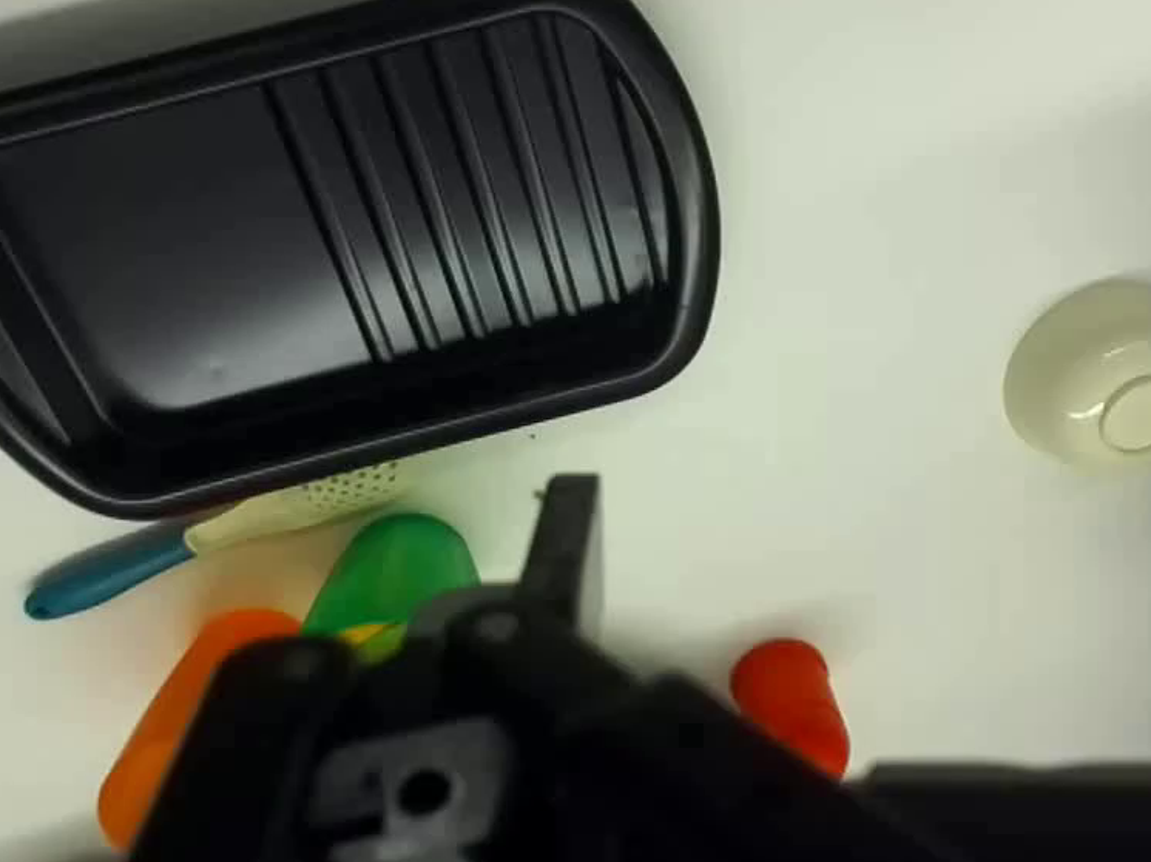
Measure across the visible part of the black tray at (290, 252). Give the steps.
True span ≈ 15.1 cm
Edge pixels: (254, 32), (362, 463)
Span in pixels = √((362 − 254)² + (463 − 32)²) = 444 px
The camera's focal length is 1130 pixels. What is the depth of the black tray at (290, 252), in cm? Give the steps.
Depth = focal length × true span / span in pixels = 1130 × 15.1 / 444 = 38.4 cm
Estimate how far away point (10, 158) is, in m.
0.363
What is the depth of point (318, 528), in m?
0.450
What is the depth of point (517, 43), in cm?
36.6
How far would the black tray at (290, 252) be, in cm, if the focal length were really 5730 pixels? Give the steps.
Depth = focal length × true span / span in pixels = 5730 × 15.1 / 444 = 194.9 cm
